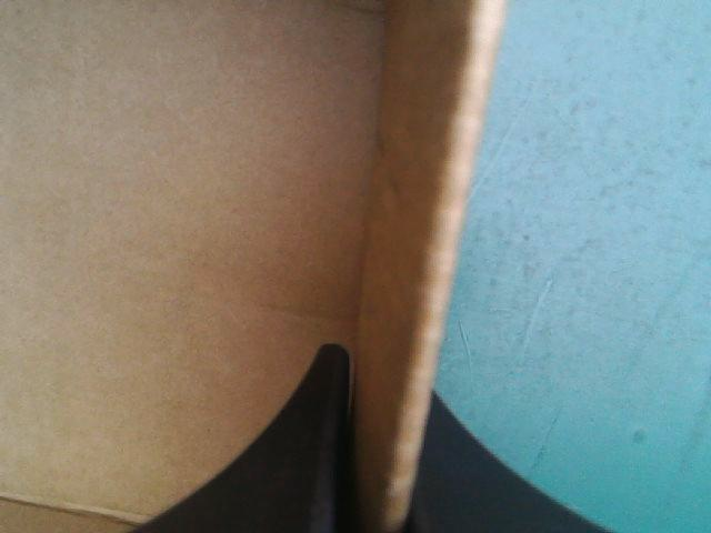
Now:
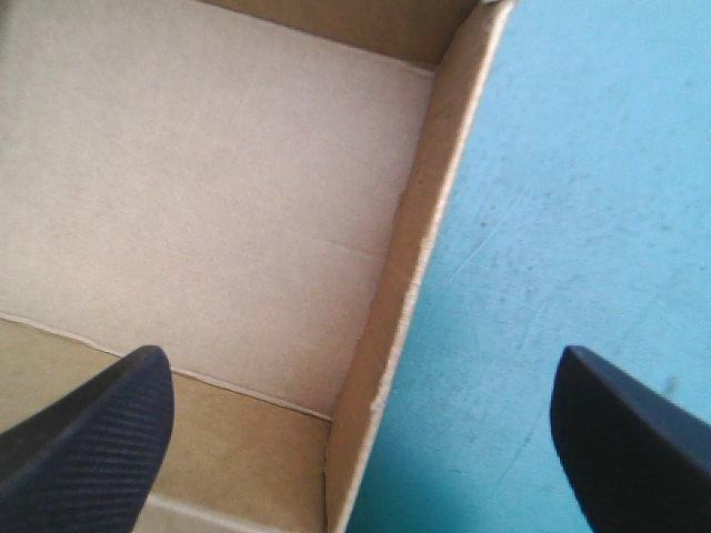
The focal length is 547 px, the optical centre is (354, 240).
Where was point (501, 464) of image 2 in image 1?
hidden
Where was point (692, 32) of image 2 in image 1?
out of view
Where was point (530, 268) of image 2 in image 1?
[527, 237]
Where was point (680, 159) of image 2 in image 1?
out of view
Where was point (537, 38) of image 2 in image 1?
out of view
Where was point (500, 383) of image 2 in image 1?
[500, 390]
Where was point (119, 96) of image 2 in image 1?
out of view
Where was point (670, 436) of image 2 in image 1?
on the gripper
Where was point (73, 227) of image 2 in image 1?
out of view
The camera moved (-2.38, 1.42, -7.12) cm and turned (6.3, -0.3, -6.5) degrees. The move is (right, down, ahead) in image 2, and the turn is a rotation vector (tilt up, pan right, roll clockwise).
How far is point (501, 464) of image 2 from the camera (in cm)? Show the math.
Same point in image 1: hidden, so can't triangulate
Estimated depth ~ 27.0 cm
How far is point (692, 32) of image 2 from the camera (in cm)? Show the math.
Same point in image 1: out of view, so can't triangulate
Estimated depth ~ 26.6 cm
